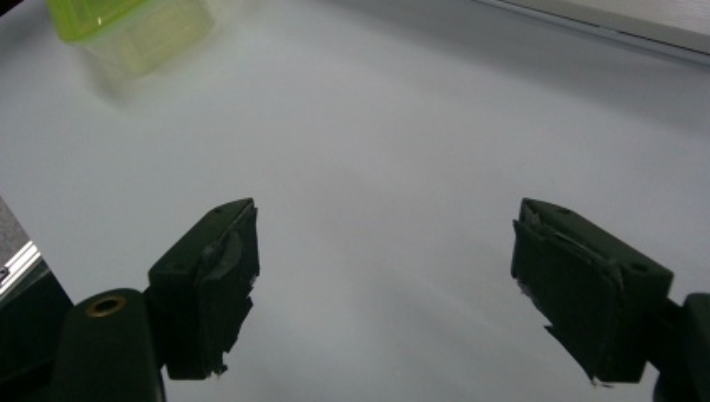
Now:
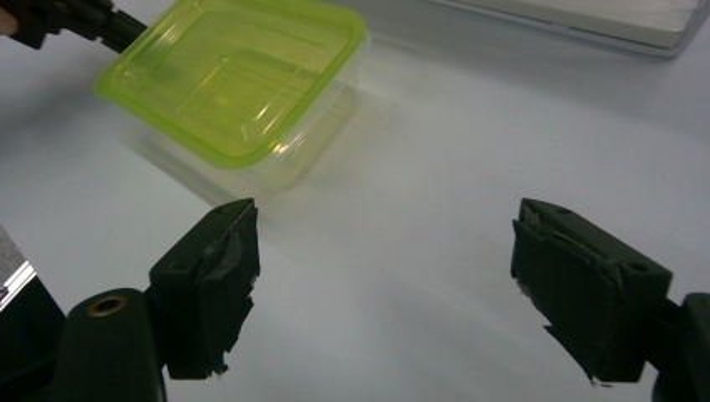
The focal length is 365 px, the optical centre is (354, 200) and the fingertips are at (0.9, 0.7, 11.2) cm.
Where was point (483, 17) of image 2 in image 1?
[520, 16]
